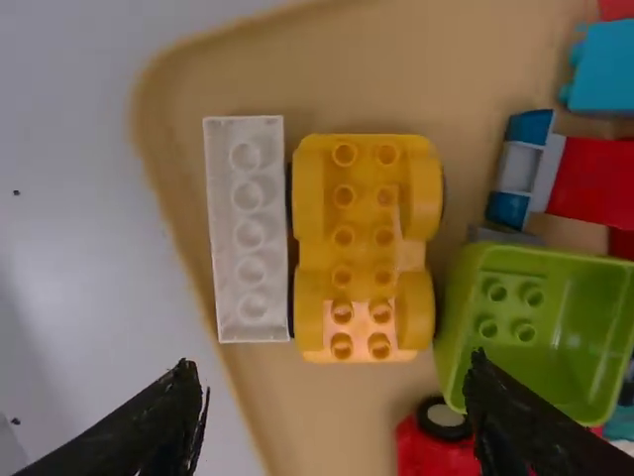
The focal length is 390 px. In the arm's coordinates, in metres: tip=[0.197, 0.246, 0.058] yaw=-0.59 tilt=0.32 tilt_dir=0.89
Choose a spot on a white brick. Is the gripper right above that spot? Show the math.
White brick: at (248, 228)
Spot straight below the gripper: (322, 307)
Gap right in the picture: about -0.030 m
Gap up in the picture: about 0.030 m
Picture right, in the arm's axes = (cos(yaw), sin(yaw)) = (cos(-0.59), sin(-0.59)) = (0.831, -0.556)
Picture up, in the arm's axes = (-sin(yaw), cos(yaw)) = (0.556, 0.831)
Move = gap right * picture right + gap up * picture up = -0.030 * (0.831, -0.556) + 0.030 * (0.556, 0.831) = (-0.008, 0.042) m
Target = tip + move = (0.197, 0.246) + (-0.008, 0.042) = (0.189, 0.288) m
Length of the move = sqrt((-0.008)^2 + 0.042^2) = 0.043 m
Lined up (within 0.02 m)? 0.043 >= 0.02, so no
